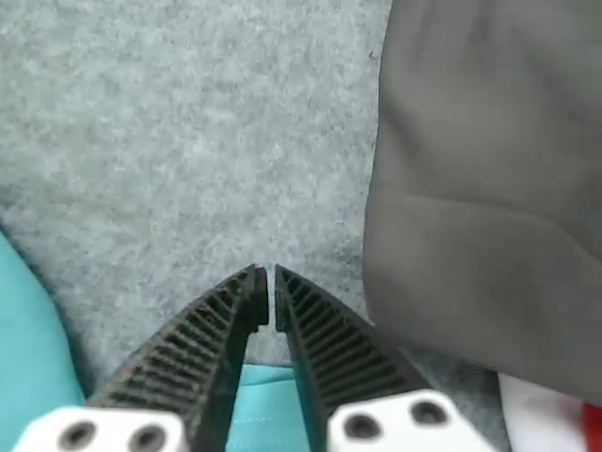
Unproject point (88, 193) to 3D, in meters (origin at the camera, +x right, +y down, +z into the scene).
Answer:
(-0.073, -0.010, 0.152)

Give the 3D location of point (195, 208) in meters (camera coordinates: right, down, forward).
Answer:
(-0.036, -0.004, 0.154)

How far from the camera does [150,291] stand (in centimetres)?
14.8

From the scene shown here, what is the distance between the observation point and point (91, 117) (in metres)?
0.16

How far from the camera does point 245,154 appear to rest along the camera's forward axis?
0.517 ft

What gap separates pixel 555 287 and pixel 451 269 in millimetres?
25

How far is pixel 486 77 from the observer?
14.9 cm

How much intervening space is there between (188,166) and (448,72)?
9.9cm

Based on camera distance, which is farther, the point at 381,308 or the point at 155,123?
the point at 155,123

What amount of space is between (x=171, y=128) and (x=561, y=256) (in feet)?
0.43

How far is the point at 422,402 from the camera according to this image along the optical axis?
0.259 ft

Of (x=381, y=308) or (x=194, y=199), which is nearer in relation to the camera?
(x=381, y=308)

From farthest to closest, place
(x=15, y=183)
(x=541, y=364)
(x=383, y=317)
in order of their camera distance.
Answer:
(x=15, y=183) → (x=383, y=317) → (x=541, y=364)

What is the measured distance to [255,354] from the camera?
0.15m

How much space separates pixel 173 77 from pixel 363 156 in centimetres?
7.7

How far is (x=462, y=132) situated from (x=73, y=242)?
0.14 m

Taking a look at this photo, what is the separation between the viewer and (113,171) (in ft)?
0.51

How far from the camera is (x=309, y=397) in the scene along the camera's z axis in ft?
0.29

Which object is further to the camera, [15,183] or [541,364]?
[15,183]

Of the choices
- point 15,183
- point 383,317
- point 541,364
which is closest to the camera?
point 541,364

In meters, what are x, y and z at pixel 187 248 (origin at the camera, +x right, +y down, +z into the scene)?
(-0.038, 0.010, 0.151)

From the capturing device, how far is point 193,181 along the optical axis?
15.5 cm

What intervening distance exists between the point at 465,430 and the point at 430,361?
81 millimetres
